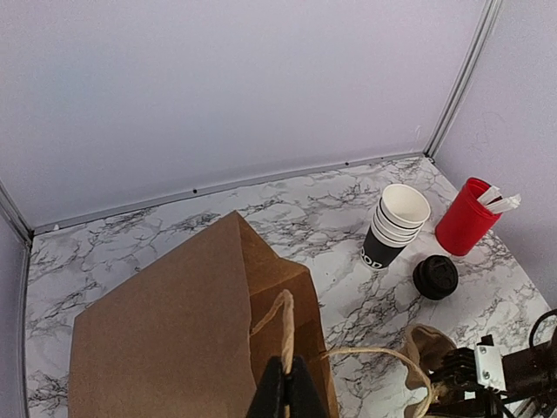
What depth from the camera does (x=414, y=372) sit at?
0.279 metres

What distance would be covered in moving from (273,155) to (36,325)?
0.620 m

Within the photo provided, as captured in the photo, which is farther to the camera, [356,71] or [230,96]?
[356,71]

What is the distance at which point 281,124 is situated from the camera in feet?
2.050

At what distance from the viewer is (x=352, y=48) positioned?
1.760 ft

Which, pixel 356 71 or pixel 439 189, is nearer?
pixel 356 71

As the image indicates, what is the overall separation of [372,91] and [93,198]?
686mm

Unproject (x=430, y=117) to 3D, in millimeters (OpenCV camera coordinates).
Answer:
(450, -299, 792)

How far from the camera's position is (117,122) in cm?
46.3

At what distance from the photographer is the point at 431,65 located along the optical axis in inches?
25.23

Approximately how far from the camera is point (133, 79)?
1.385ft

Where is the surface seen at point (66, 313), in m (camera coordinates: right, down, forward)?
(-0.386, 0.176, 0.404)

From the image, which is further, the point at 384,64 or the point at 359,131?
the point at 359,131

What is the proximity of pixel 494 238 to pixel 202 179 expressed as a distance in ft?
2.535

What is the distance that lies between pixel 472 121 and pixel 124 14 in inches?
35.63

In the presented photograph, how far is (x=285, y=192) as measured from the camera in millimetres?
671

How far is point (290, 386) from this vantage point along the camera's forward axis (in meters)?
0.076

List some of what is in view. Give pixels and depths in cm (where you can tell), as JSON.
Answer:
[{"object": "brown paper bag", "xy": [175, 340]}, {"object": "takeout coffee", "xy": [393, 228], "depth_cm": 44.6}]
